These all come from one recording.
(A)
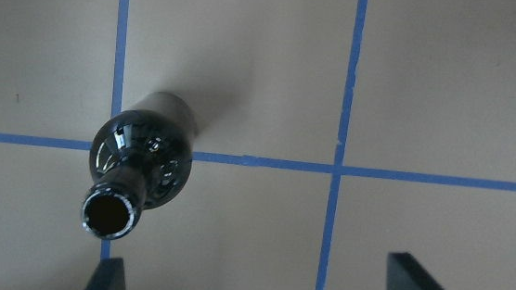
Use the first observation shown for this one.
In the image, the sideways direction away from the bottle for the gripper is right.
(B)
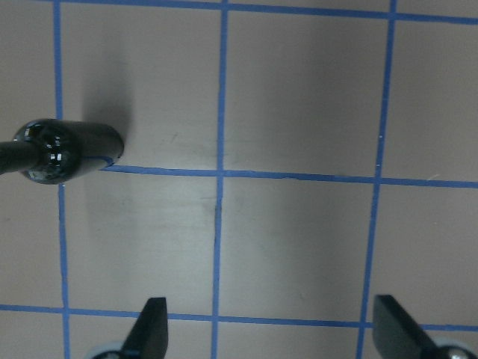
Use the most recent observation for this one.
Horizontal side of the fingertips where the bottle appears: left
